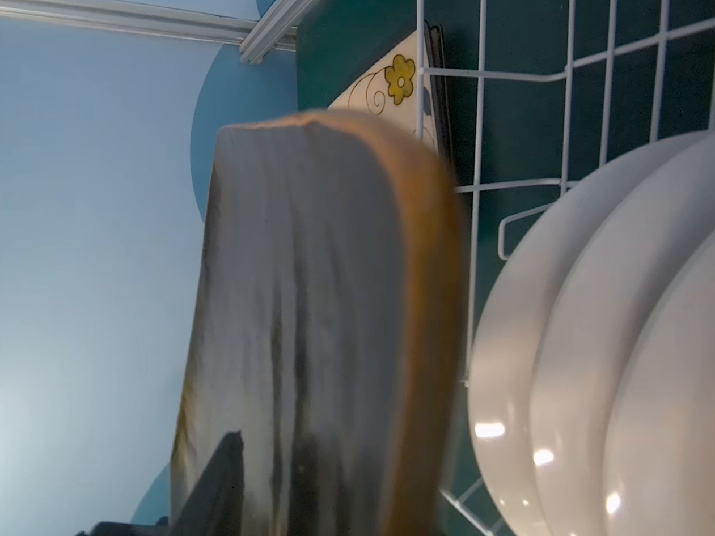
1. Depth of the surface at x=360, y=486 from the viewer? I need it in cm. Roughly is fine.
roughly 8 centimeters
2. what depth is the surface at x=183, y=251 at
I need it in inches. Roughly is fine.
roughly 27 inches
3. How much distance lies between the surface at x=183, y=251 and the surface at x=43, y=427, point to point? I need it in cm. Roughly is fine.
roughly 37 centimeters
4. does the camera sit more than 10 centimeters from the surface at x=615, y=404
yes
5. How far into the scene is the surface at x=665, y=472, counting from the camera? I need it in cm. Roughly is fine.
roughly 12 centimeters
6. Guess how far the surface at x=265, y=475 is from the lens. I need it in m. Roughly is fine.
roughly 0.10 meters
